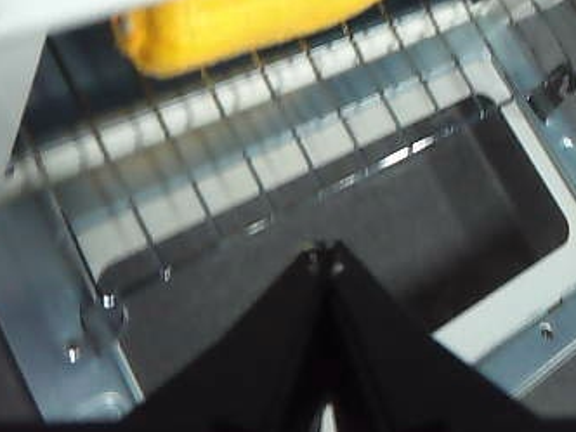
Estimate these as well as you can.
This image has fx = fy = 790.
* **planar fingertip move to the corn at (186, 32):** left 1.8 inches, up 0.2 inches
